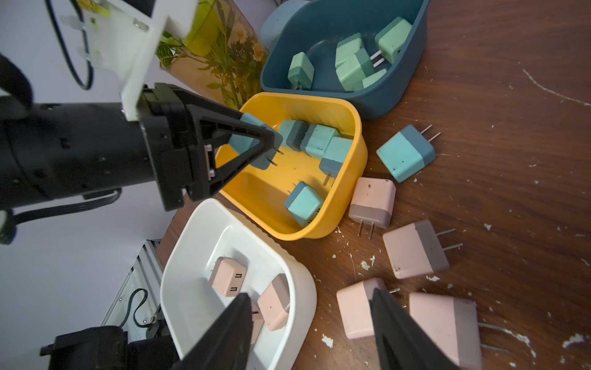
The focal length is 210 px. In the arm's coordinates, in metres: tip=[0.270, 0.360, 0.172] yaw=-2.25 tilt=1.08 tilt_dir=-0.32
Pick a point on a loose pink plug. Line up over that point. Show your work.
Loose pink plug: at (353, 307)
Spot straight below the gripper: (390, 308)
Gap right in the picture ~ -0.028 m
Gap up in the picture ~ 0.000 m
Picture right, in the arm's axes = (cos(yaw), sin(yaw)) = (cos(-2.25), sin(-2.25)) = (-0.628, -0.778)
Picture up, in the arm's axes = (-sin(yaw), cos(yaw)) = (0.778, -0.628)
Move = gap right * picture right + gap up * picture up = -0.028 * (-0.628, -0.778) + 0.000 * (0.778, -0.628) = (0.018, 0.022) m
New position = tip + move = (0.270, 0.360) + (0.018, 0.022) = (0.288, 0.382) m
Distance to move = sqrt(0.018**2 + 0.022**2) = 0.028 m
Lined up already (within 0.02 m)? 0.028 >= 0.02, so no
